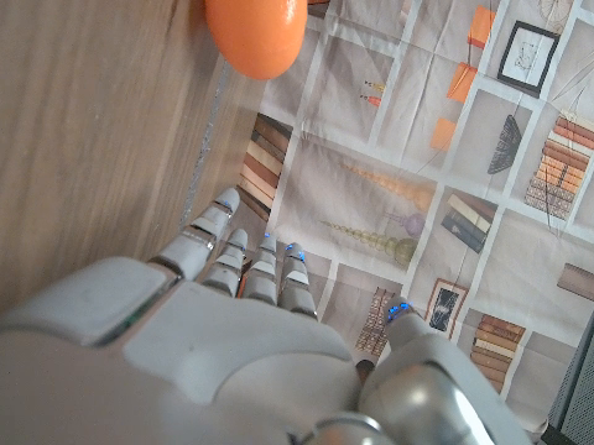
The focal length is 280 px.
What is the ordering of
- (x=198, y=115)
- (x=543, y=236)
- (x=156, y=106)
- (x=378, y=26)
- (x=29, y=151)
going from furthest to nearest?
(x=543, y=236)
(x=378, y=26)
(x=198, y=115)
(x=156, y=106)
(x=29, y=151)

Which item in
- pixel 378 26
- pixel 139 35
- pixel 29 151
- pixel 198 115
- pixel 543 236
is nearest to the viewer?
pixel 29 151

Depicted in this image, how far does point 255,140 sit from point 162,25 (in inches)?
15.46

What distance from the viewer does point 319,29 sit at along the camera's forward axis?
0.542m

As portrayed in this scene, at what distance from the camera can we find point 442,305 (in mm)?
592

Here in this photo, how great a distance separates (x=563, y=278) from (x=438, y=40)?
537mm

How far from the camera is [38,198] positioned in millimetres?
112

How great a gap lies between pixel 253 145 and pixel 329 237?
0.757 ft

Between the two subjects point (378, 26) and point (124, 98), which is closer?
point (124, 98)

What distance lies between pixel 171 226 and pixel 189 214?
4.7 cm

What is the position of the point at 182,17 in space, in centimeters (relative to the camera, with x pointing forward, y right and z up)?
(18.0, -7.3, 12.0)

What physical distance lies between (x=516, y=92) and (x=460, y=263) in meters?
0.332

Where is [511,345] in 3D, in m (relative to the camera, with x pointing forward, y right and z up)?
(0.608, 0.478, -0.254)

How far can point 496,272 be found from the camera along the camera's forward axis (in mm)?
590

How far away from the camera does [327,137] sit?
0.553 metres

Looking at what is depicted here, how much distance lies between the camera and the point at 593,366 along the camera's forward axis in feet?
3.741

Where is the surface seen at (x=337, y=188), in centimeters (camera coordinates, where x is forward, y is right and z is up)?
(56.2, 8.1, 6.3)

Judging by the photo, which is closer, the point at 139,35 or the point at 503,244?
the point at 139,35

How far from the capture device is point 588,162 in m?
0.578

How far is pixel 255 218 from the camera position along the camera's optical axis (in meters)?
0.555

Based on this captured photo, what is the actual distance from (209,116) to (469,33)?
544 mm

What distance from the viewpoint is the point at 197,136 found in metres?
0.262

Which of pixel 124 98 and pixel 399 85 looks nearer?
pixel 124 98
